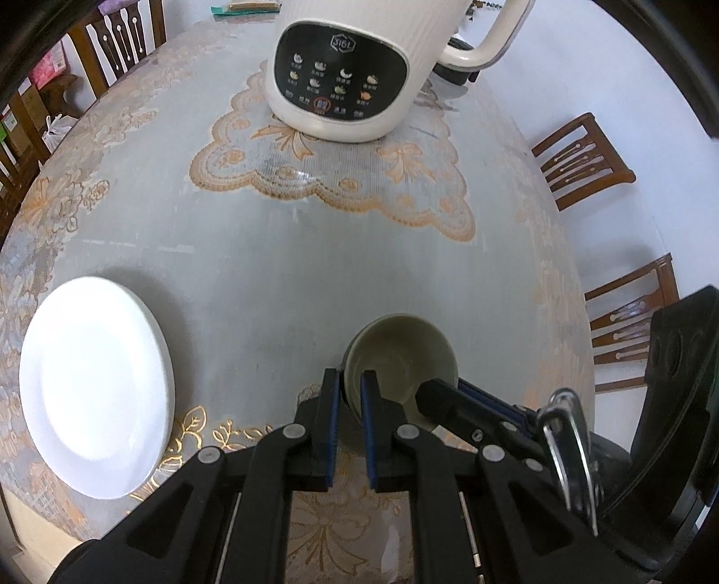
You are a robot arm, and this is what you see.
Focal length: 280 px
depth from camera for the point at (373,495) About 16.8 centimetres
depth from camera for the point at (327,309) About 20.0 centimetres
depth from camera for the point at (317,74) About 16.4 centimetres
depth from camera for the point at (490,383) About 22.4 centimetres
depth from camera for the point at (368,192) About 24.4 centimetres
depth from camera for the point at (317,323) About 19.5 centimetres
